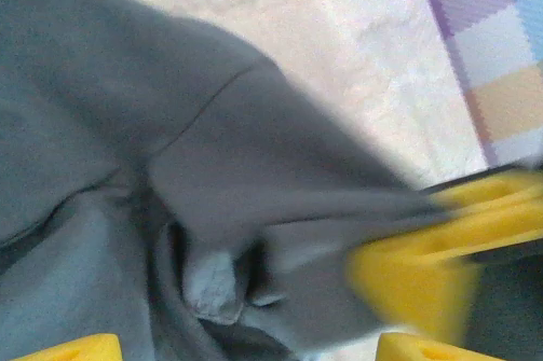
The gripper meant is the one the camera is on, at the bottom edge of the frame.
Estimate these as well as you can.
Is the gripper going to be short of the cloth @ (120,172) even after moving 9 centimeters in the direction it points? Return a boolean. true
